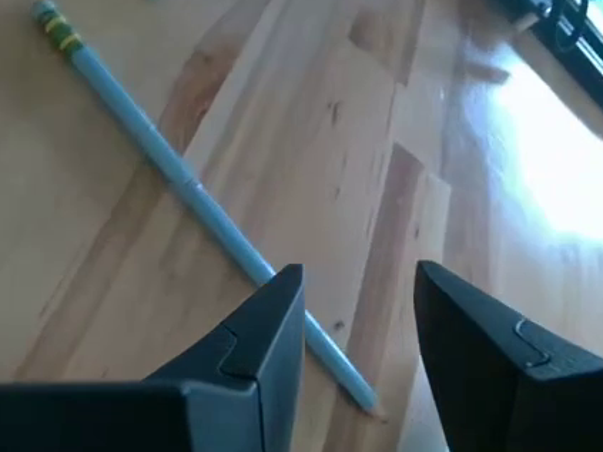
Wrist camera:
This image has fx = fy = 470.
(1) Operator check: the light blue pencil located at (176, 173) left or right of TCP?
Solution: Left
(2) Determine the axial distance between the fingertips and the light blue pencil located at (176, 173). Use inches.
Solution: 2.1 inches
